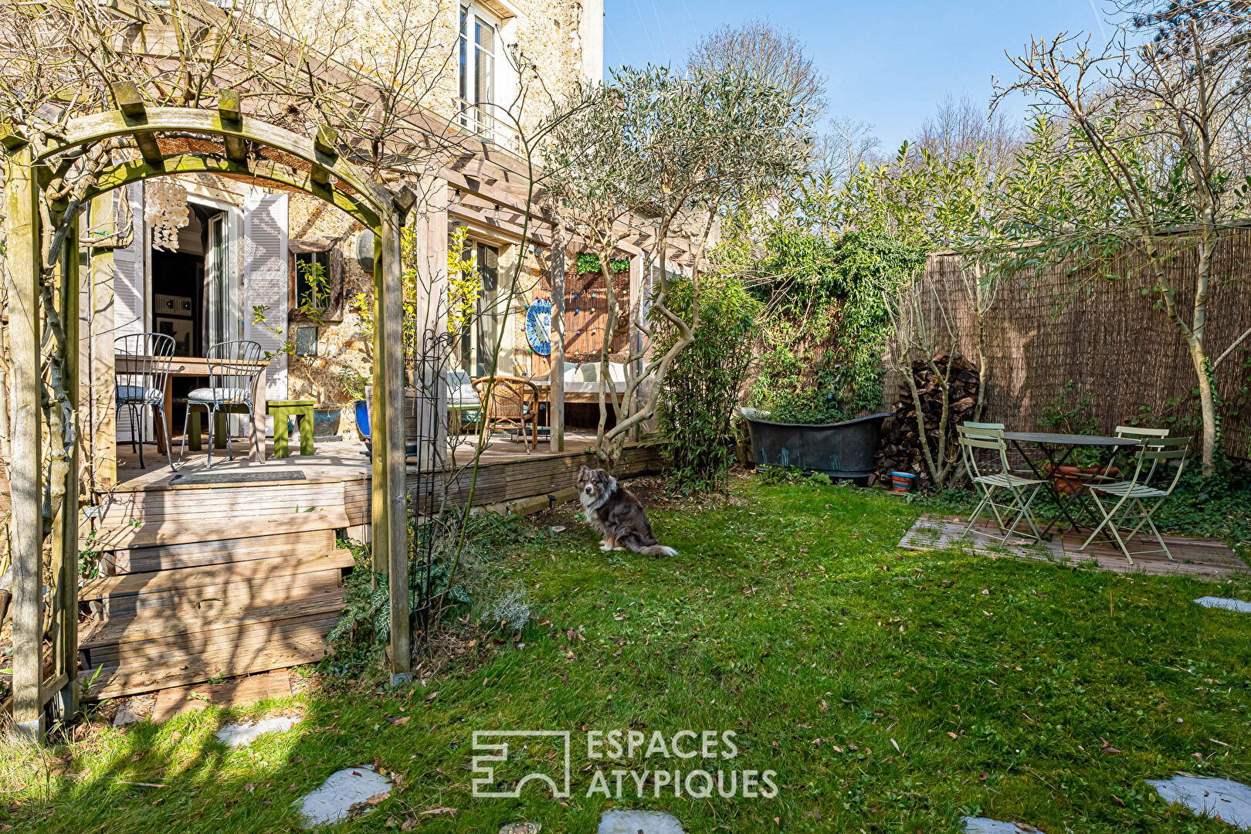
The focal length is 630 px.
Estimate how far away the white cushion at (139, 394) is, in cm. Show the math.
Edges: (116, 395), (164, 394)
True span ≈ 32.0 cm
Apparent span = sqrt((164 - 116)^2 + (395 - 394)^2) = 48 px
Depth = focal length * true span / apparent span = 630 * 32.0 / 48 = 420.0 cm
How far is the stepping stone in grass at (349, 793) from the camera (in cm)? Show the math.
Edges: (308, 826), (386, 778)
True span ≈ 30.4 cm
Apparent span = sqrt((386 - 308)^2 + (826 - 778)^2) = 92 px
Depth = focal length * true span / apparent span = 630 * 30.4 / 92 = 208.2 cm
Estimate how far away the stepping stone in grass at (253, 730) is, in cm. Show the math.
Edges: (217, 733), (300, 720)
True span ≈ 32.9 cm
Apparent span = sqrt((300 - 217)^2 + (733 - 720)^2) = 84 px
Depth = focal length * true span / apparent span = 630 * 32.9 / 84 = 246.8 cm
